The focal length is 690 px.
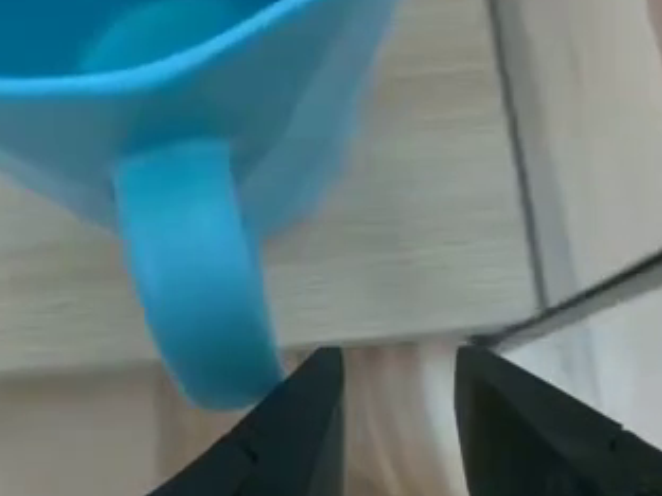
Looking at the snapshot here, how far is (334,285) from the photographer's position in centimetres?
16.8

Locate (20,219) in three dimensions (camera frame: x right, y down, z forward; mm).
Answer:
(-77, -7, 171)

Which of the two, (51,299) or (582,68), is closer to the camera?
(51,299)

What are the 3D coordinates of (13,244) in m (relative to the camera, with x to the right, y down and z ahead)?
(-0.078, -0.001, 0.169)

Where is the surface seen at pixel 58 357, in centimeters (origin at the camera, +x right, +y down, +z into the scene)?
(-6.4, 2.6, 16.2)

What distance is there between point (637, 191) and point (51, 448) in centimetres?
19.6

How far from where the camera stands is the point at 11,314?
0.164 meters

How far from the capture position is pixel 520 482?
77 mm

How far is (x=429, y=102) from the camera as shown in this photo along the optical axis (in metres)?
0.178

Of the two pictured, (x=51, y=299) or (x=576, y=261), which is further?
(x=576, y=261)

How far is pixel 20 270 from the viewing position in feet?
0.548

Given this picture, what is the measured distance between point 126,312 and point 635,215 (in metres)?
0.159

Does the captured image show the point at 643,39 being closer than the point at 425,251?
No

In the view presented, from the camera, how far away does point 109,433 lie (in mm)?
197

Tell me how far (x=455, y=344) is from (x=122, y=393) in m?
0.099

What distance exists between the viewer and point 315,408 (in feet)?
0.268

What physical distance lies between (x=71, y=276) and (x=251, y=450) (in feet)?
0.371

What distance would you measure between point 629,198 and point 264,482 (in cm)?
19.1

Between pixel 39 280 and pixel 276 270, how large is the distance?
5.8 centimetres

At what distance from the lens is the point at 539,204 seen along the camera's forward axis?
22.0 cm

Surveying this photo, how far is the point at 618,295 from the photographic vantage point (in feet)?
0.383
